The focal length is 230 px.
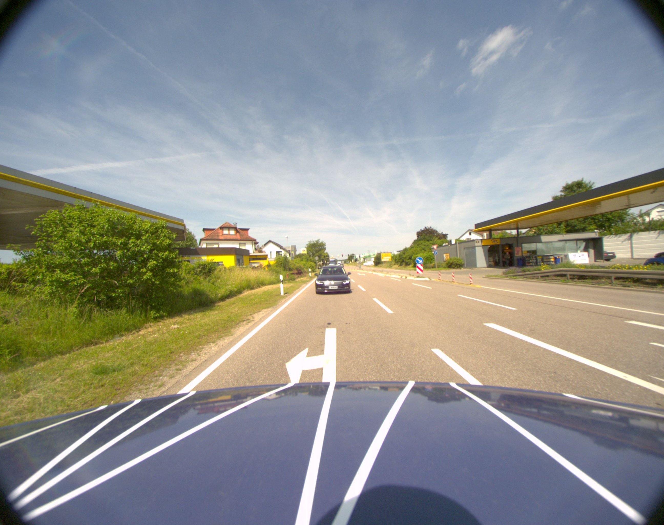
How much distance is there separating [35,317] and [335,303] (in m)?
8.07

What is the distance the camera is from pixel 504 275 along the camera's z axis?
1807cm

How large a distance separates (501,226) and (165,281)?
3032 centimetres

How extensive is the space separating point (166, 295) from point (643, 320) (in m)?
14.2

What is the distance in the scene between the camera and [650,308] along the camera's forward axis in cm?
719

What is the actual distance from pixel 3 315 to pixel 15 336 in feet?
4.95

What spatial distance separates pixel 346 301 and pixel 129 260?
7534 millimetres

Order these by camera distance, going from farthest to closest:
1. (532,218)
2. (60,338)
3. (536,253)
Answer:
(536,253), (532,218), (60,338)

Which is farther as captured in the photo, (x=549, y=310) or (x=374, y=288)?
(x=374, y=288)

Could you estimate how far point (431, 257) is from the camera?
38824mm

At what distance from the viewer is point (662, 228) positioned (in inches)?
1017

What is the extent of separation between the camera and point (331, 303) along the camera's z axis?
989 centimetres

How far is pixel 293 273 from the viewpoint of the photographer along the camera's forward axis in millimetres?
25496

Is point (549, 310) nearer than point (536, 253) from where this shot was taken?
Yes

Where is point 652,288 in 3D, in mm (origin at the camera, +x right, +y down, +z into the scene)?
(13120, 972, 9587)

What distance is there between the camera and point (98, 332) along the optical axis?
5373 millimetres

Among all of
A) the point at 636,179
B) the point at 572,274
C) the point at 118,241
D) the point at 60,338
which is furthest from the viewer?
the point at 636,179

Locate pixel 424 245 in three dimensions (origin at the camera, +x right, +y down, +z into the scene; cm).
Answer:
(2009, -435, 5139)

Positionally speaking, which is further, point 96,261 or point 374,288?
point 374,288

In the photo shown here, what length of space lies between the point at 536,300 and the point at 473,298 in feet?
6.94

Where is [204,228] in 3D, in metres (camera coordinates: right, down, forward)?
(-23.28, -6.52, 42.08)

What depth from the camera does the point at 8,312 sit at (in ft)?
17.5

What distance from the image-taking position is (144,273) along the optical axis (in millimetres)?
6959
